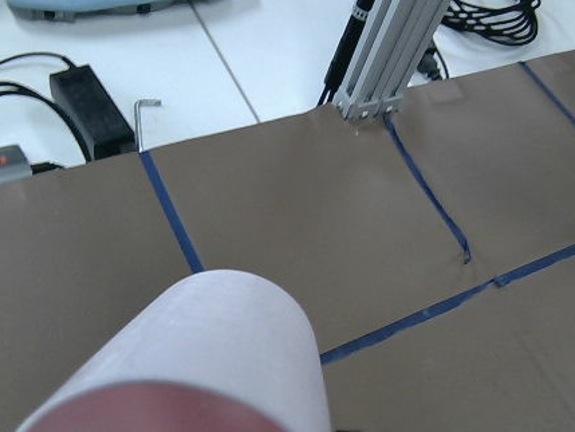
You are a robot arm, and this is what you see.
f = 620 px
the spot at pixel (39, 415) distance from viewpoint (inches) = 5.2
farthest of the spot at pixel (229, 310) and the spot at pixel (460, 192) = spot at pixel (460, 192)
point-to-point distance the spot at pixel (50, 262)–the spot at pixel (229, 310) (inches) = 15.4
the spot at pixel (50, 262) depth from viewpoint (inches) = 19.9
